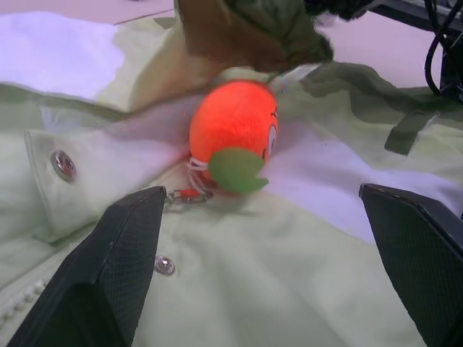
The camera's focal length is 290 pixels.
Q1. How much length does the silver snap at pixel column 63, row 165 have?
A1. 0.015 m, roughly.

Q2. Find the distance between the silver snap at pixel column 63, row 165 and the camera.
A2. The camera is 0.127 m from the silver snap at pixel column 63, row 165.

